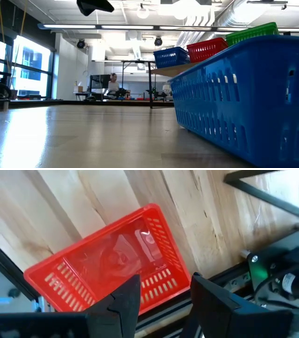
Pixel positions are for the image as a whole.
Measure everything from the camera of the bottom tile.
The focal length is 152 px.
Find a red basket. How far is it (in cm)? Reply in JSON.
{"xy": [112, 272], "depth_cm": 22.9}
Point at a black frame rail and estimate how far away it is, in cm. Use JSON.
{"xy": [262, 194], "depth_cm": 22.7}
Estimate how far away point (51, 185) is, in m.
0.18
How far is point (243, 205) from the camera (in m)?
0.23
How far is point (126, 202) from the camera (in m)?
0.20
